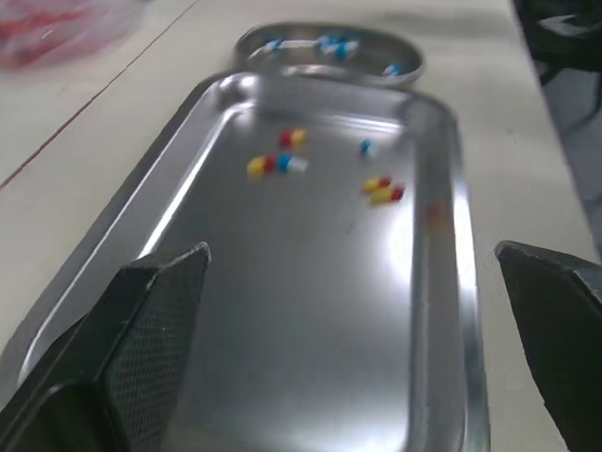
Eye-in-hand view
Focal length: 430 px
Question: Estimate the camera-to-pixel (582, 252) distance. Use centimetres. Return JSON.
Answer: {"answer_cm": 25.7}

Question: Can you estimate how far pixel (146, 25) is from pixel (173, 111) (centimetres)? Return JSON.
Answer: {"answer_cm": 18.6}

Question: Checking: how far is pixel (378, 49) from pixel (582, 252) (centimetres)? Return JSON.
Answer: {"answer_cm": 28.0}

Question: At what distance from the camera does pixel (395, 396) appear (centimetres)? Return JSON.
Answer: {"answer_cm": 19.7}

